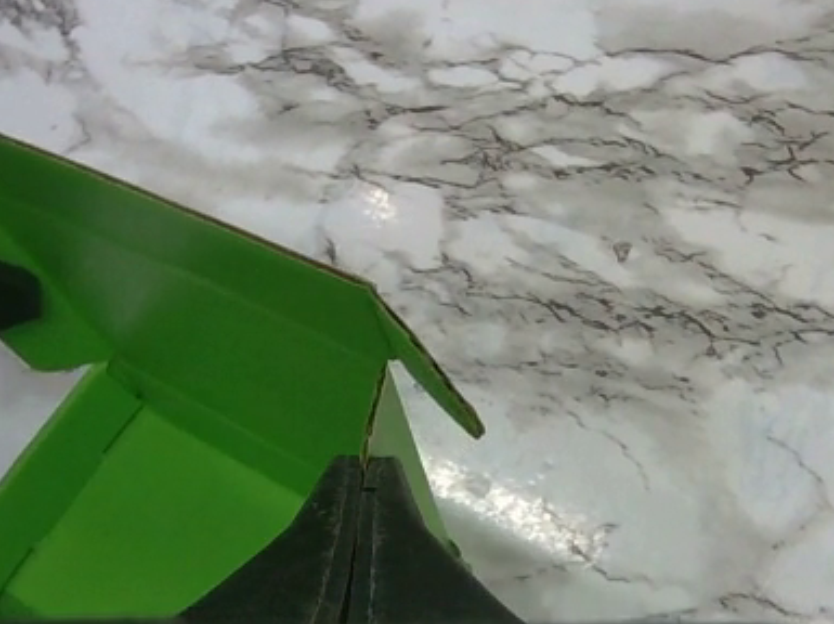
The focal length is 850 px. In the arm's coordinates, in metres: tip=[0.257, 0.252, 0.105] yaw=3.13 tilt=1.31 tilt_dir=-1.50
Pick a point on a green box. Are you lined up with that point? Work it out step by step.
Green box: pixel (237, 354)
Going straight down, the gripper lands at: (477, 575)
Offset right in the picture ≈ -0.036 m
Offset up in the picture ≈ 0.038 m
Picture right, in the arm's axes = (cos(yaw), sin(yaw)) = (cos(3.13), sin(3.13)) = (-1.000, 0.012)
Picture up, in the arm's axes = (-sin(yaw), cos(yaw)) = (-0.012, -1.000)
Move = offset right × picture right + offset up × picture up = -0.036 × (-1.000, 0.012) + 0.038 × (-0.012, -1.000) = (0.036, -0.038) m
Target = tip + move = (0.257, 0.252) + (0.036, -0.038) = (0.293, 0.214) m
Distance to move = √(0.036² + (-0.038)²) = 0.052 m
Lined up (within 0.02 m)? 0.052 ≥ 0.02, so no
